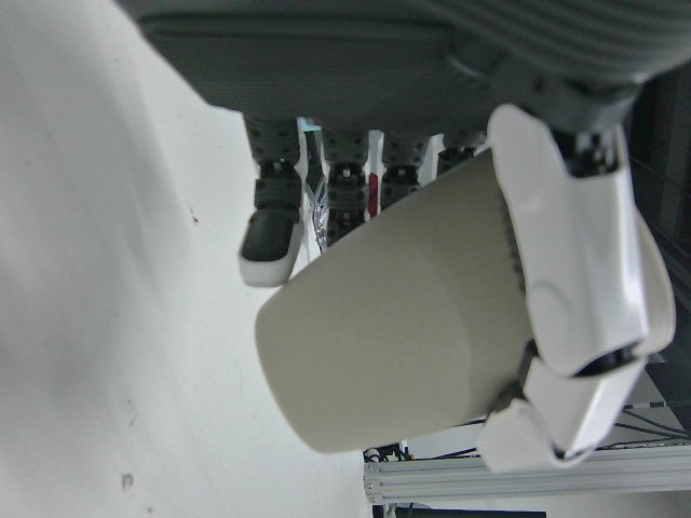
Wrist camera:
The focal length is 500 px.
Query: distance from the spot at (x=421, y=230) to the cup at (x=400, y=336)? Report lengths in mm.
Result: 25 mm
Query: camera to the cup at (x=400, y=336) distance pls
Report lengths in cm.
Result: 11.3 cm
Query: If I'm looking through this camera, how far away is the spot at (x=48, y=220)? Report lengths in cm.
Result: 16.9 cm
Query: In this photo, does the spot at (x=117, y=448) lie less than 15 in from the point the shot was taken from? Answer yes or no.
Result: yes
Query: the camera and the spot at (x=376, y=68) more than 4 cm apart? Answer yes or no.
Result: yes
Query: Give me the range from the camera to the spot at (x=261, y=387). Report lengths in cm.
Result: 36.3 cm
